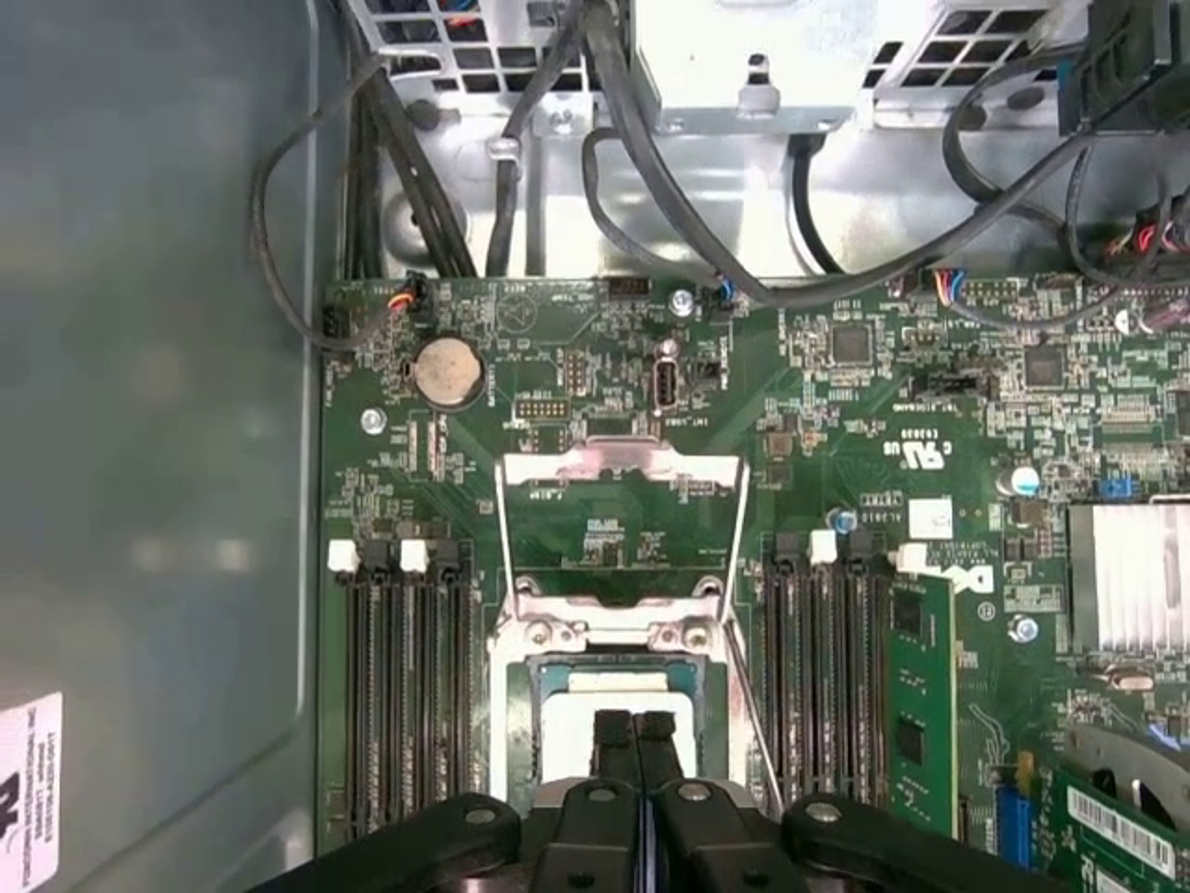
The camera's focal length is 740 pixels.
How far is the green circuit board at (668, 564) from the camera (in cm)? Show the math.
Real size ≈ 20.7 cm
Edge pixels: (363, 564), (1070, 566)
Size in pixels = √((1070 − 363)² + (566 − 564)²) = 707 px
Distance = focal length × real size / size in pixels = 740 × 20.7 / 707 = 21.7 cm
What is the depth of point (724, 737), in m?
0.22
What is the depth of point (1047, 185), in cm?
22.5
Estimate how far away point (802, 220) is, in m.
0.23
